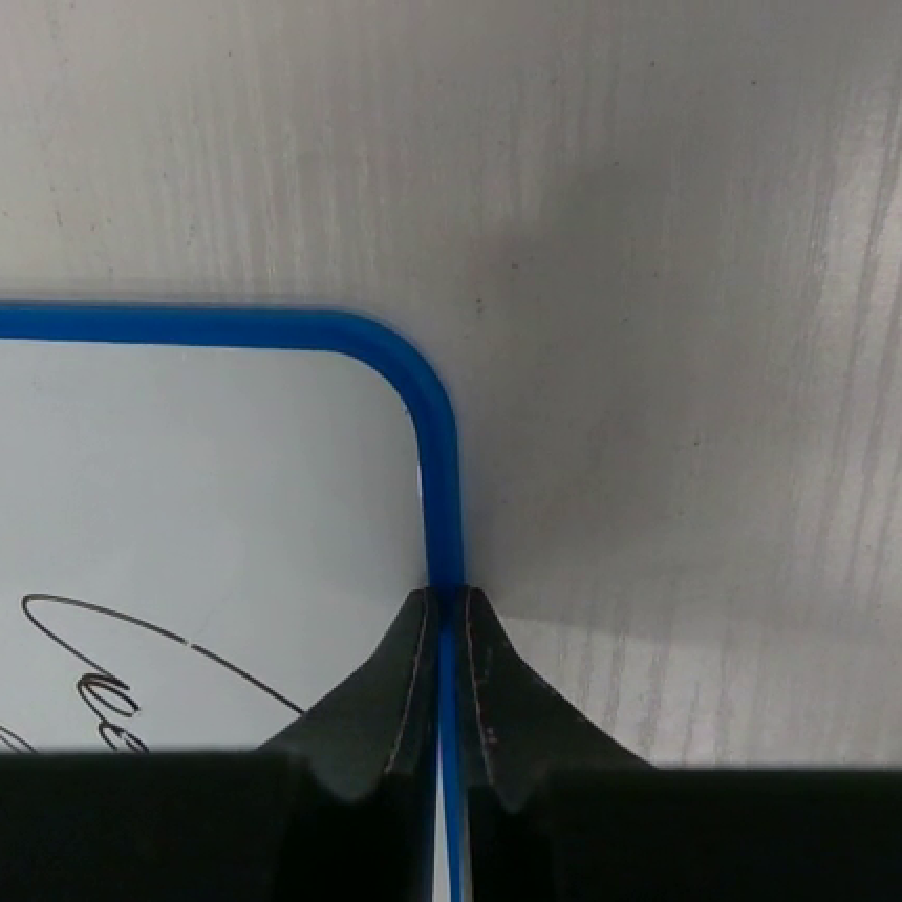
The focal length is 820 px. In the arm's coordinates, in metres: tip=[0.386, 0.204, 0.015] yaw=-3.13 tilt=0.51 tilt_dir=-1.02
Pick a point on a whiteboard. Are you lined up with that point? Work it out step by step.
Whiteboard: at (53, 546)
Where the gripper would land: (453, 597)
Error right in the picture ≈ -0.089 m
Error up in the picture ≈ -0.001 m
Picture right, in the arm's axes = (cos(yaw), sin(yaw)) = (cos(-3.13), sin(-3.13)) = (-1.000, -0.012)
Picture up, in the arm's axes = (-sin(yaw), cos(yaw)) = (0.012, -1.000)
Move = error right × picture right + error up × picture up = -0.089 × (-1.000, -0.012) + (-0.001) × (0.012, -1.000) = (0.089, 0.002) m
New position = tip + move = (0.386, 0.204) + (0.089, 0.002) = (0.475, 0.206) m
Distance to move = √(0.089² + 0.002²) = 0.089 m
Lined up (within 0.02 m)? 0.089 ≥ 0.02, so no
